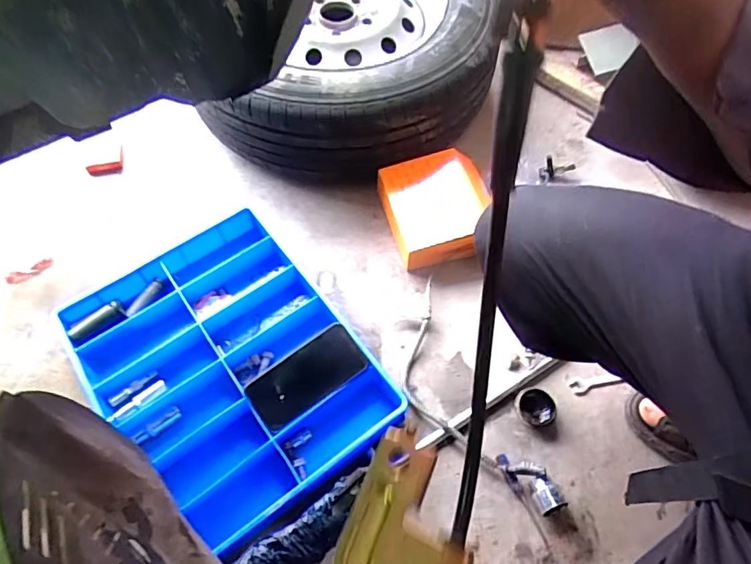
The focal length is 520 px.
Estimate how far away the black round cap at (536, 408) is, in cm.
75.9
